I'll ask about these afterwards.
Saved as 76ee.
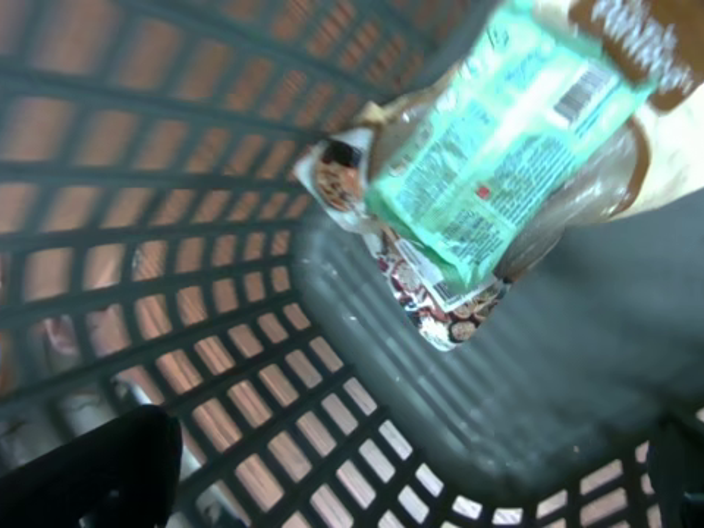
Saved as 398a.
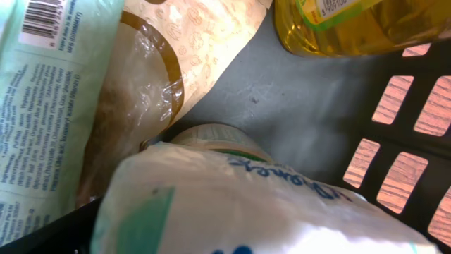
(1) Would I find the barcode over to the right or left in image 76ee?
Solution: right
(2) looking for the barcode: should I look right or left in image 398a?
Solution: left
